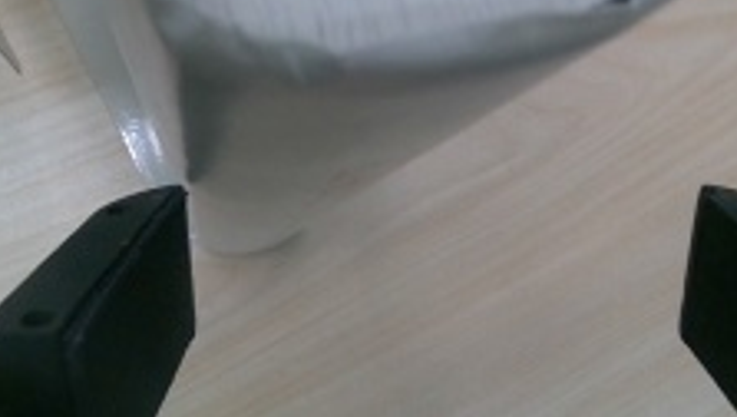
The distance from the camera to the spot at (636, 67) comes out to 290 millimetres.
The distance from the camera to the spot at (302, 236) comes out to 252 millimetres.
The distance from the camera to the spot at (80, 11) comes out to 243 millimetres.
The distance from the camera to the spot at (421, 365) comes out to 257 millimetres.
The distance from the camera to the spot at (130, 266) comes out to 78 millimetres.
The distance from the camera to the spot at (61, 365) comes out to 65 millimetres.
Measured from the camera, the spot at (712, 177) is 293 millimetres away.
